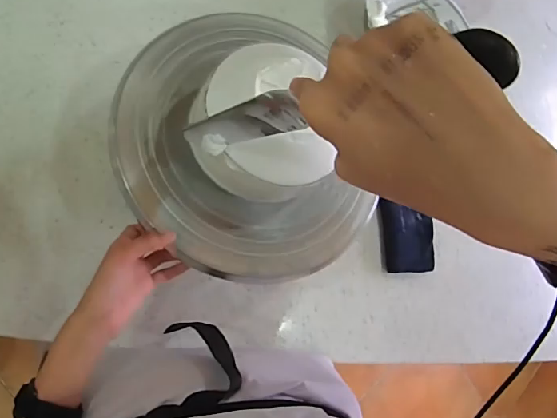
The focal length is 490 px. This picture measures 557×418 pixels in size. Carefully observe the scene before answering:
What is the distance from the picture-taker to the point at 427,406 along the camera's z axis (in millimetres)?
1548

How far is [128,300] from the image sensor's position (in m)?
0.433

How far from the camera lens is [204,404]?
1.267ft

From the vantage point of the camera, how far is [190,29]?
0.502 m

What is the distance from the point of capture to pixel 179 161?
474 mm

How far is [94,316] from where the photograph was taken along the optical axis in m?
0.387

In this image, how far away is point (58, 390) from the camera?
0.355 m

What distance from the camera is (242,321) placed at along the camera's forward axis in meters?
0.602

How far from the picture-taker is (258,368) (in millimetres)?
436

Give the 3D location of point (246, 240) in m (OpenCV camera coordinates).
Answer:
(-0.033, 0.032, 0.502)
